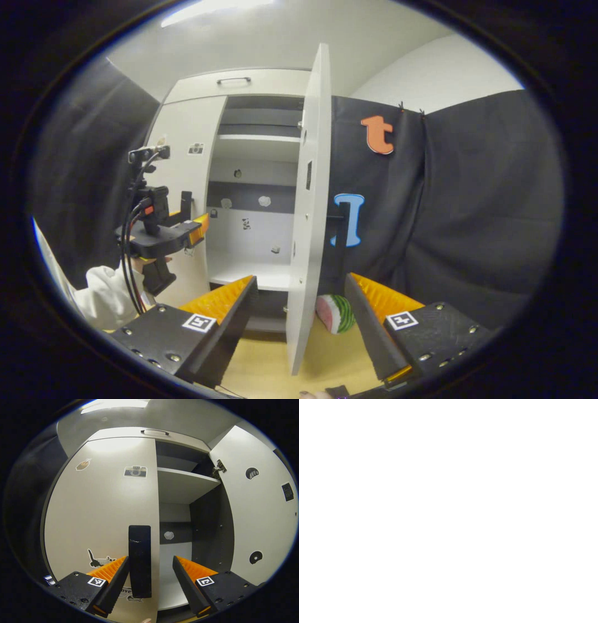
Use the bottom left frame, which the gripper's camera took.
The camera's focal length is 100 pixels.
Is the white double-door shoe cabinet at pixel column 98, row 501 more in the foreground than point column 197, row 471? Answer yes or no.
Yes.
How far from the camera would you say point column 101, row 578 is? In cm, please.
6.9 cm.
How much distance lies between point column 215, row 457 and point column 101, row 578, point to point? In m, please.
0.454 m.
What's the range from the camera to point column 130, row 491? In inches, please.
6.8 in.
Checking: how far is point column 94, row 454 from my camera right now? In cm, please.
19.6 cm.
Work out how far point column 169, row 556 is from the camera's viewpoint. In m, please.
0.457 m.
